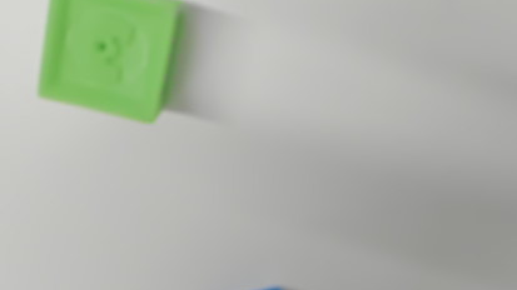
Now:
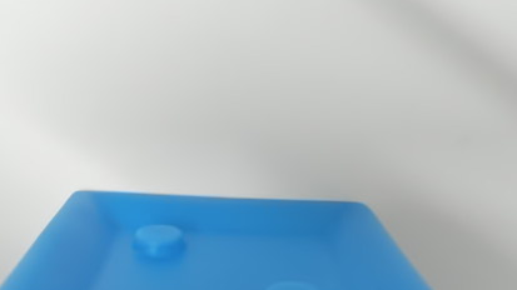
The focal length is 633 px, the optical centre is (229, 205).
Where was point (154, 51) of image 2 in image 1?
[205, 262]
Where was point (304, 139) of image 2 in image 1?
[256, 273]
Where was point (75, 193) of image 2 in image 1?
out of view
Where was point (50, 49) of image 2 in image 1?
[176, 270]
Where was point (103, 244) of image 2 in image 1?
out of view
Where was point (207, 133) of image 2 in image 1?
[227, 280]
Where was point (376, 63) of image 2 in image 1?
[268, 247]
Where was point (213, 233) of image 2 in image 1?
out of view
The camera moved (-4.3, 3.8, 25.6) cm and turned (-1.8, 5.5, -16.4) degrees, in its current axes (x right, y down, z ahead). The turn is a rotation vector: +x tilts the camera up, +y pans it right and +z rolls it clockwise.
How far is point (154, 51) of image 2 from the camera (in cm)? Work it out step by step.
Match in image 1: (205, 262)
Lens distortion: small
With the camera's turn undone = (205, 262) rotated by (1.8, -5.5, 16.4) degrees = (132, 225)
Parallax in y = 225 - 51 = 174 px
Pixels from centre = 225 - 205 = 20 px
Depth = (focal length * move down - pixels from centre * move ahead) / parallax = (633 * 3.8 - 20 * 25.6) / 174 = (2405.4 - 512) / 174 = 1893.4 / 174 = 10.9 cm
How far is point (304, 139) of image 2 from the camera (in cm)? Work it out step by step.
Match in image 1: (256, 273)
Lens distortion: small
With the camera's turn undone = (256, 273) rotated by (1.8, -5.5, 16.4) degrees = (179, 250)
Parallax in x = 179 - 304 = -125 px
Pixels from centre = 179 - 229 = -50 px
Depth = (focal length * move right - pixels from centre * move ahead) / parallax = (633 * (-4.3) - (-50) * 25.6) / (-125) = (-2721.9 - (-1280)) / (-125) = -1441.9 / (-125) = 11.5 cm
